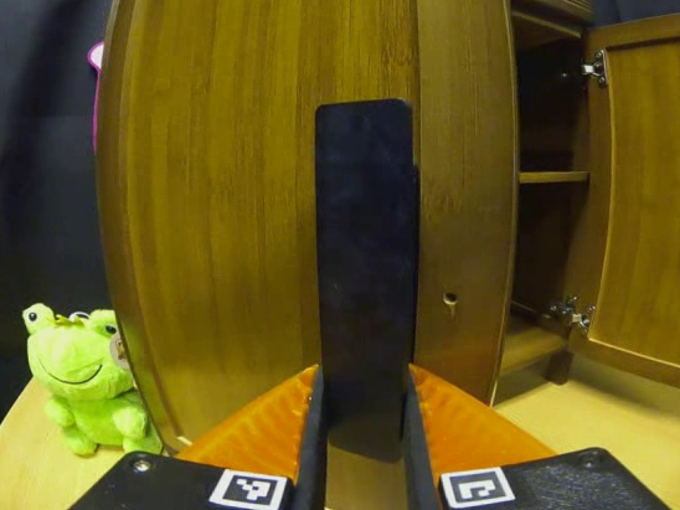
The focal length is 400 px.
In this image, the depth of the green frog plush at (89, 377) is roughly 33.6 cm.
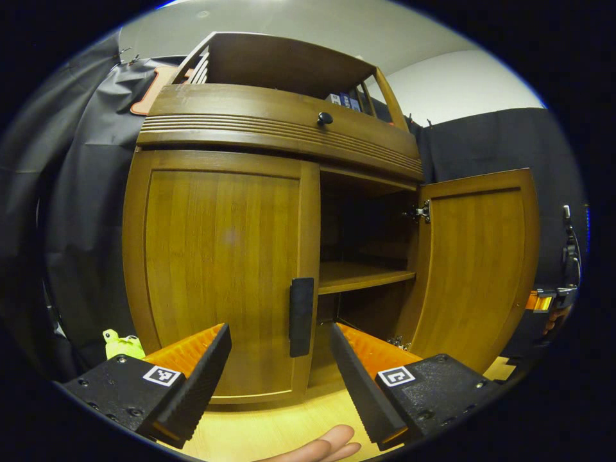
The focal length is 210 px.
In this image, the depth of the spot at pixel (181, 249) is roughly 20.7 cm.
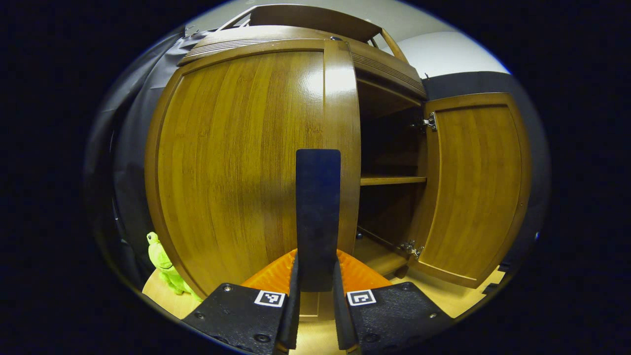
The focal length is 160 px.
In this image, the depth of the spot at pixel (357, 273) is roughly 8.4 cm.
